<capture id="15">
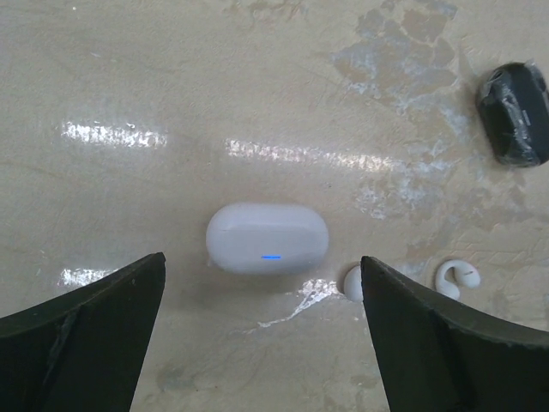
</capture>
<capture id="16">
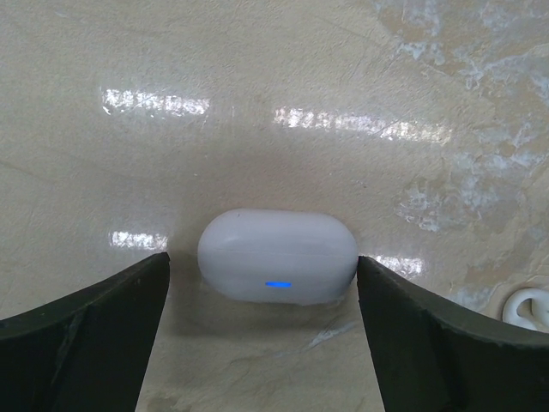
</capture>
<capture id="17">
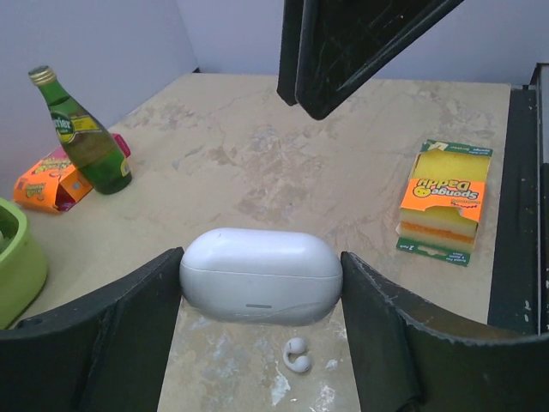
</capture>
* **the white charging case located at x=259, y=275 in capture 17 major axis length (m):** 0.065
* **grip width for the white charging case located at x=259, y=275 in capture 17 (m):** 0.037
